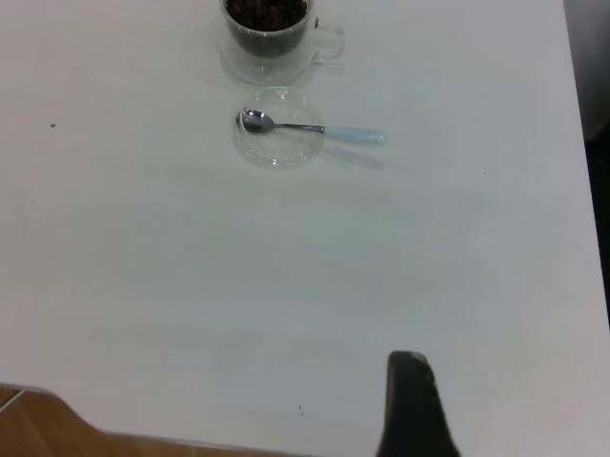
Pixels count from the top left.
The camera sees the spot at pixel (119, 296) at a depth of 48.2cm.
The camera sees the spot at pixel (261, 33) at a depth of 51.8cm.
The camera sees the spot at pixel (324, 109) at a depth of 57.8cm.
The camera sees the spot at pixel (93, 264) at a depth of 49.3cm.
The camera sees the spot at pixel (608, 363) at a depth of 47.8cm.
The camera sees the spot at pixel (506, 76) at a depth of 60.9cm.
